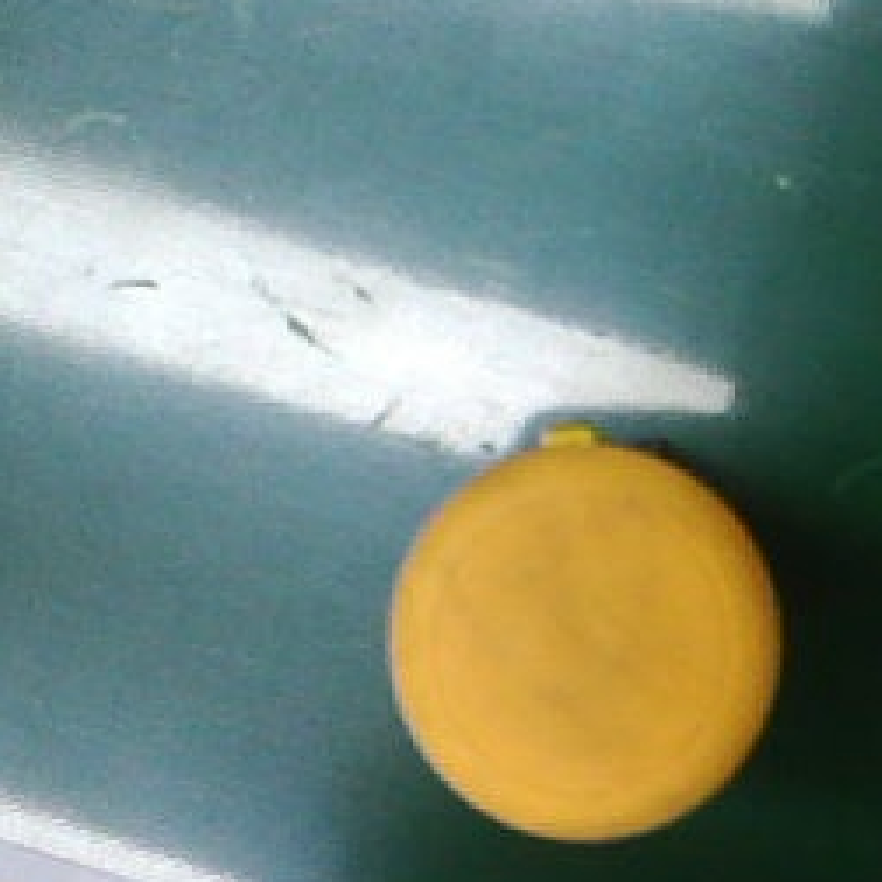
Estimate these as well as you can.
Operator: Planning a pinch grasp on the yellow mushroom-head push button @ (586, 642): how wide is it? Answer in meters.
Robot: 0.040 m.
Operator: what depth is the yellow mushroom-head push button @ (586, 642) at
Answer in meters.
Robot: 0.174 m.
